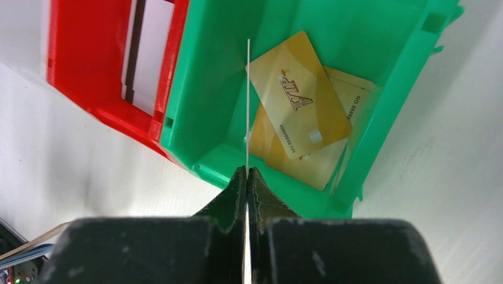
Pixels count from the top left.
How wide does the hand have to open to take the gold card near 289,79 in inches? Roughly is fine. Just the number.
2
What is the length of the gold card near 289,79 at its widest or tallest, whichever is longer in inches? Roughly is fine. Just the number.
3
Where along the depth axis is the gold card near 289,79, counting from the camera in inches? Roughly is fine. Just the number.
8
